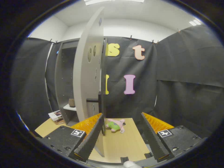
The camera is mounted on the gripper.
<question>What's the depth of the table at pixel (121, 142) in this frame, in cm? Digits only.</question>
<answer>46.9</answer>
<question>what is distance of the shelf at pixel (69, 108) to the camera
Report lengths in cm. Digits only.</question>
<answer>57.6</answer>
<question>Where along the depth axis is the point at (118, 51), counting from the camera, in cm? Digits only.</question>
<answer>103.3</answer>
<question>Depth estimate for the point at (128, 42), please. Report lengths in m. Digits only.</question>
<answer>1.018</answer>
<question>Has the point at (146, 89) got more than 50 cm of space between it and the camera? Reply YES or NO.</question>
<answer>YES</answer>
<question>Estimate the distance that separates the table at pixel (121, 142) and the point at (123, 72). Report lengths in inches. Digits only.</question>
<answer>38.5</answer>
